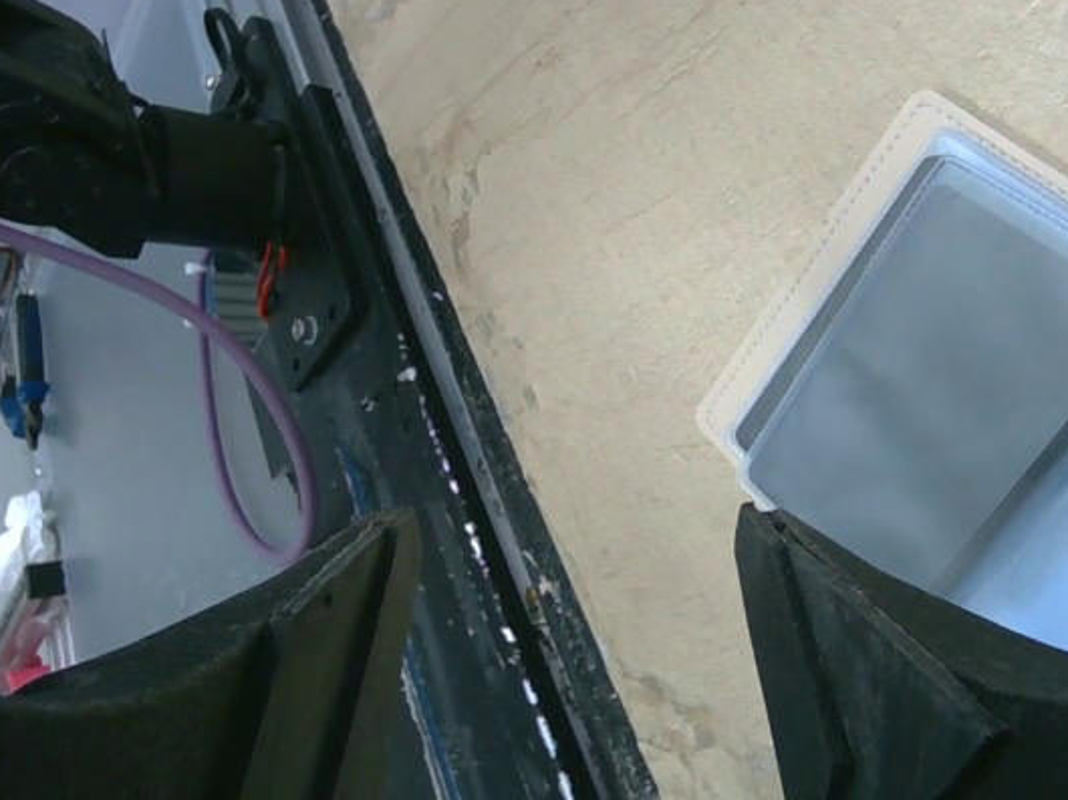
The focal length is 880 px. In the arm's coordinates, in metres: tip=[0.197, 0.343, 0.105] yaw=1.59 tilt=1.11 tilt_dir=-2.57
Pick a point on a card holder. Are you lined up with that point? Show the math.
Card holder: at (1028, 412)
Where the gripper would land if lowered straight down: (854, 451)
Gap right in the image ≈ 0.040 m
Gap up in the image ≈ 0.011 m
Image right, in the arm's axes = (cos(yaw), sin(yaw)) = (cos(1.59), sin(1.59)) = (-0.019, 1.000)
Image up, in the arm's axes = (-sin(yaw), cos(yaw)) = (-1.000, -0.019)
Move = gap right × image right + gap up × image up = 0.040 × (-0.019, 1.000) + 0.011 × (-1.000, -0.019) = (-0.012, 0.040) m
New position = tip + move = (0.197, 0.343) + (-0.012, 0.040) = (0.185, 0.383) m
Length of the move = √((-0.012)² + 0.040²) = 0.042 m
Lined up (within 0.02 m)? 0.042 ≥ 0.02, so no
